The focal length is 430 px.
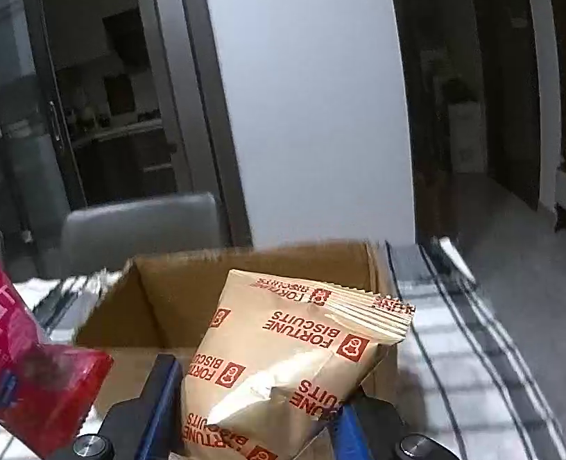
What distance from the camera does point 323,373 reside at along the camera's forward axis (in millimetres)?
93

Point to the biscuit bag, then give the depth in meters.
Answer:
[287, 383], 0.092 meters

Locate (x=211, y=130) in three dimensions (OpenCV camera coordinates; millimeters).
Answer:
(-242, -343, 1423)

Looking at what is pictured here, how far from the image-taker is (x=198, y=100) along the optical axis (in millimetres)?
1468

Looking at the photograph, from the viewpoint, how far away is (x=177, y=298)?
41.2 centimetres

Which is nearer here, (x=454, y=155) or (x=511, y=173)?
(x=511, y=173)

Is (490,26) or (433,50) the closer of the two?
(490,26)

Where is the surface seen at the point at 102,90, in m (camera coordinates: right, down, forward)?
(-1.653, -1.316, 3.576)

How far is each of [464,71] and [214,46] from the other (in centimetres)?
263.9

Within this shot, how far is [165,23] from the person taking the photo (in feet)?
4.743

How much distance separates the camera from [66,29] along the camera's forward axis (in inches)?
126.36

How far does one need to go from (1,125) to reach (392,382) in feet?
6.242

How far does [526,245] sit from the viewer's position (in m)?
2.088

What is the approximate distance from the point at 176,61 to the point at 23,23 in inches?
27.18

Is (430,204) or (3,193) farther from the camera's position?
(430,204)

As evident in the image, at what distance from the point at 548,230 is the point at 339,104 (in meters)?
1.686

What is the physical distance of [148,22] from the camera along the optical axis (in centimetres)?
150.8

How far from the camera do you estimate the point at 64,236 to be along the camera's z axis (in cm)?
81.1
